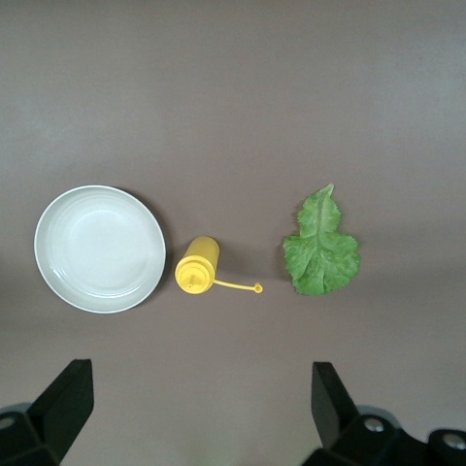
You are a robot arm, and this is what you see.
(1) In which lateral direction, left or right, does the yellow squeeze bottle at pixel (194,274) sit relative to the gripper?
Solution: Left.
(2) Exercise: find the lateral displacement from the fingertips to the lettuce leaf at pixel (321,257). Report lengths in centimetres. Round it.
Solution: Right 15 cm.
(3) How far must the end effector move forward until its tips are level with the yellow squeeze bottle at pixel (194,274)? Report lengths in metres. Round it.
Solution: 0.27 m.
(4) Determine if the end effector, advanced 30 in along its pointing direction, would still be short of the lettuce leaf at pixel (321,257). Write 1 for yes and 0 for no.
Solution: 0
